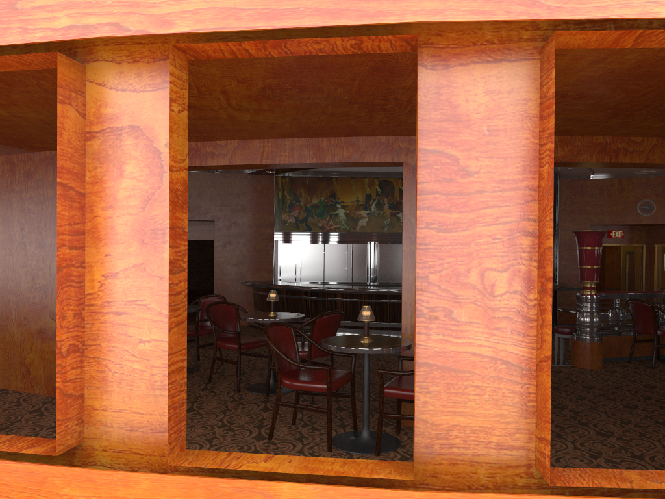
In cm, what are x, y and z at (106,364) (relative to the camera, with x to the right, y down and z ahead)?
(-86, 41, 219)

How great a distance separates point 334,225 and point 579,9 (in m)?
12.2

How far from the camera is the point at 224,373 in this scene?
6.32m

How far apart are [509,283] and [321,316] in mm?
3221

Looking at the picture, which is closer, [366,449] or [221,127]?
[366,449]

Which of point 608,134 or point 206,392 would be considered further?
point 206,392

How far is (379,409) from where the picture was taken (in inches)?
151

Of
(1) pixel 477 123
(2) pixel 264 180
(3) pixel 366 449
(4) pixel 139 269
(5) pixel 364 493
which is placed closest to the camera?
(5) pixel 364 493

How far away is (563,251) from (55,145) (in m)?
12.0

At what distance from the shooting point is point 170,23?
1.90 m

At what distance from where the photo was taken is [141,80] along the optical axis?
216 cm

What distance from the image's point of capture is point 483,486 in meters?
2.00

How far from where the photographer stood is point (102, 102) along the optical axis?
2.18 metres

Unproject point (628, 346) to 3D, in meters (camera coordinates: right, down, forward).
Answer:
(3.75, 1.13, 7.29)

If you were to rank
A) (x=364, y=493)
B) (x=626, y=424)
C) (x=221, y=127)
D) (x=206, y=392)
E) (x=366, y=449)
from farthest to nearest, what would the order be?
(x=206, y=392) > (x=626, y=424) > (x=221, y=127) > (x=366, y=449) > (x=364, y=493)

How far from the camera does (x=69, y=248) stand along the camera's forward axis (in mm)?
2114

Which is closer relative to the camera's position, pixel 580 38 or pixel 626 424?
pixel 580 38

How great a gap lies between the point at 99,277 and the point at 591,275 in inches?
238

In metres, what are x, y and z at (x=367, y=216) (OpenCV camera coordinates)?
(0.86, -0.99, 13.95)

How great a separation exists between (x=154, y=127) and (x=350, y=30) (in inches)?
31.5

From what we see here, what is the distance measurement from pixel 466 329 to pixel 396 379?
7.06 ft

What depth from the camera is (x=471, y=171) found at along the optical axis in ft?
6.55

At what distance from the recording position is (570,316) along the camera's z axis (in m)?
13.9
